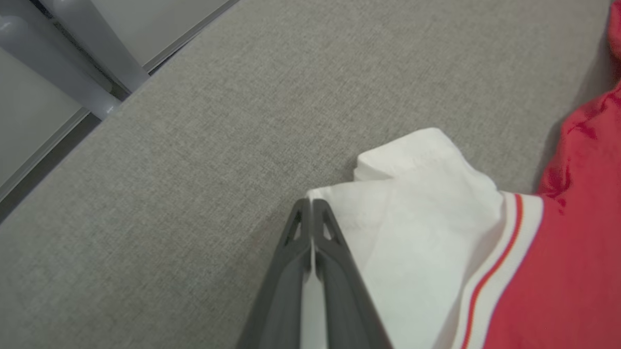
Q: camera to the point at (492,55) distance pls
A: 7in.
Q: Quick one: depth of the point at (550,259)?
A: 5in.
Q: How much is the distance from the point at (114,151) to the point at (550,259)?
A: 9in.
Q: distance from the point at (492,55) to the point at (538,271)?
A: 6in.
Q: If you stretched a string from the point at (81,281) straight to the point at (498,313), how long would it be?
A: 7in.
Q: What distance separates the point at (81,281) from the camera?
A: 4in.
